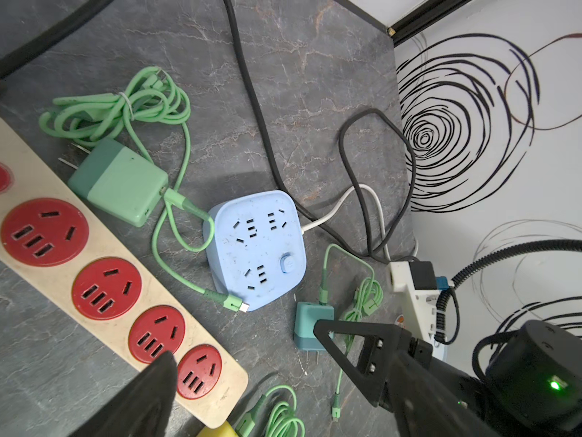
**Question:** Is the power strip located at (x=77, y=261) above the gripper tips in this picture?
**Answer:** Yes.

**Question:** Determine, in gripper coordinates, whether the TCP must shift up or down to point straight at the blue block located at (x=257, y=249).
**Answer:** In the end effector's frame, pointing straight at the blue block located at (x=257, y=249) requires the gripper to move down.

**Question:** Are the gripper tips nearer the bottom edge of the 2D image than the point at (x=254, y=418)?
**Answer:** No.

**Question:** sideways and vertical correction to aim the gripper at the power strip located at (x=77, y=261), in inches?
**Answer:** Shift it 4.9 inches to the left and 0.0 inches up.

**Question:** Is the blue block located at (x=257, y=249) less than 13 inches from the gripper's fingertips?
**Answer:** yes

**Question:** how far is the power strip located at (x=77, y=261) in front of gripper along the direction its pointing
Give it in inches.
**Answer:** The power strip located at (x=77, y=261): 2.3 inches.

